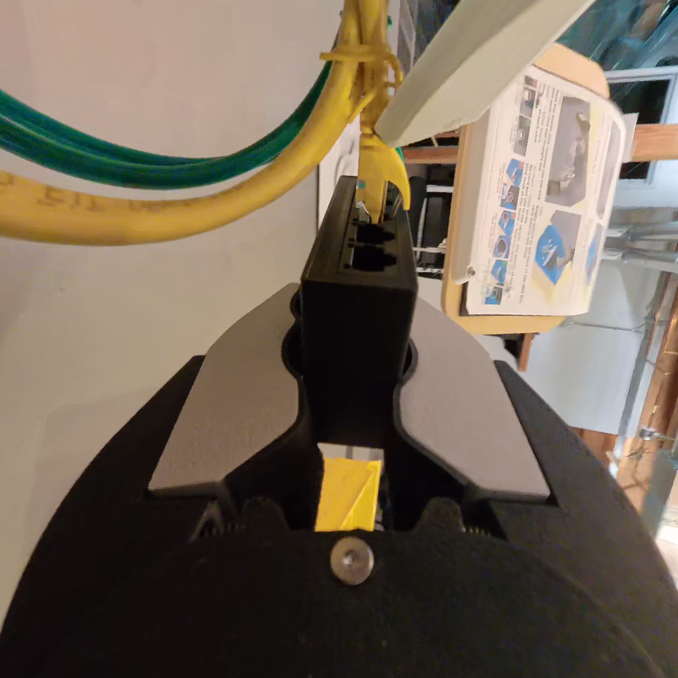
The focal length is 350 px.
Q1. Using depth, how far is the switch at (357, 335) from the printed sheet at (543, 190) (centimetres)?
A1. around 46.1 cm

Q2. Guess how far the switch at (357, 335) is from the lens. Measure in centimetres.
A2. around 7.9 cm

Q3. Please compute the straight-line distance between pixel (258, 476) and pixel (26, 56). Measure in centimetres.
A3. around 18.7 cm

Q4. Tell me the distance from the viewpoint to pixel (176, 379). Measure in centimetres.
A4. around 8.6 cm

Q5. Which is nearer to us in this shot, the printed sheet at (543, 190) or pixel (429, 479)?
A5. pixel (429, 479)

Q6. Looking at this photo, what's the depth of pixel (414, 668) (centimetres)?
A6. around 4.2 cm

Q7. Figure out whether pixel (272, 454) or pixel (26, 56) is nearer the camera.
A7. pixel (272, 454)

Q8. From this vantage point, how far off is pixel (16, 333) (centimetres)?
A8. around 15.0 cm

